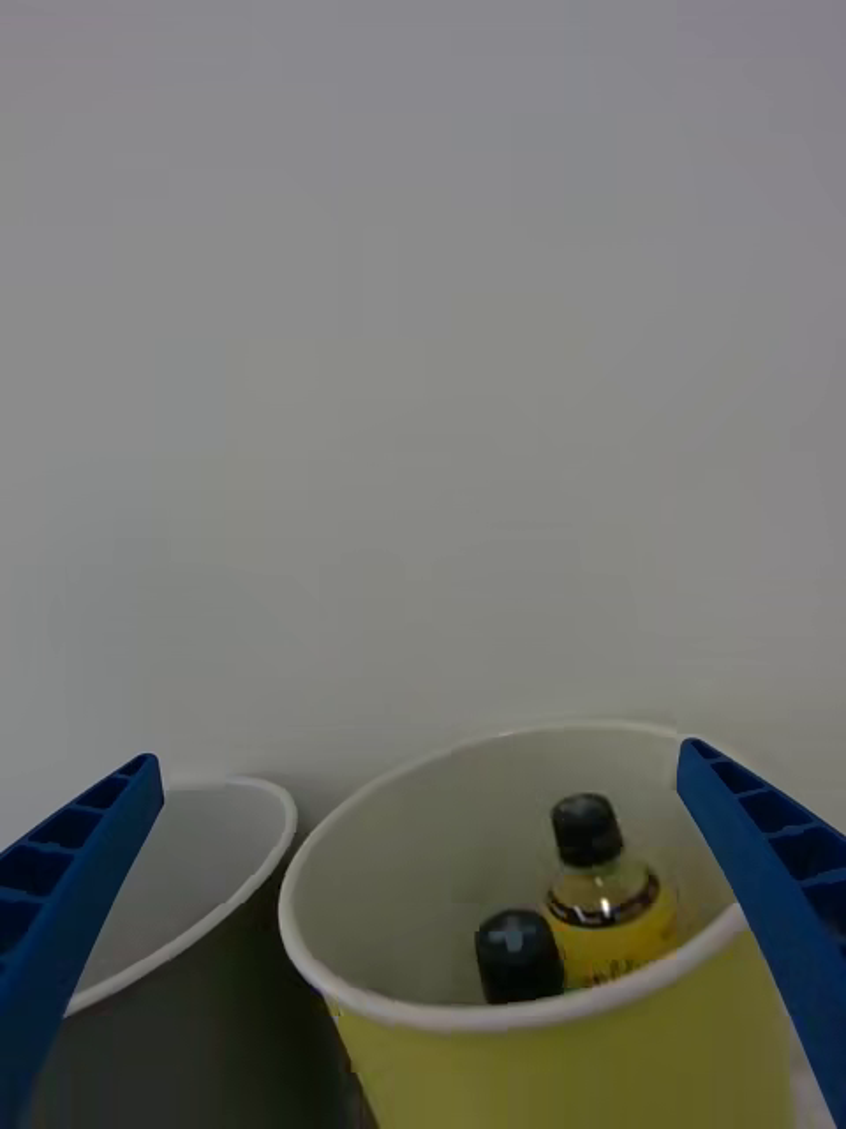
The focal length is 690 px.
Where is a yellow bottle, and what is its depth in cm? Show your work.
Pixel: (603, 911)
Edge pixels: (545, 902), (649, 869)
Size in pixels = sqrt((649 - 545)^2 + (902 - 869)^2) = 109 px
Physical size: about 4.5 cm
Depth = focal length * physical size / size in pixels = 690 * 4.5 / 109 = 28.5 cm
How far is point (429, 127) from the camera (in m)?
0.34
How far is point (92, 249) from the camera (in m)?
0.39
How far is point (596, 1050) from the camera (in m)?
0.20
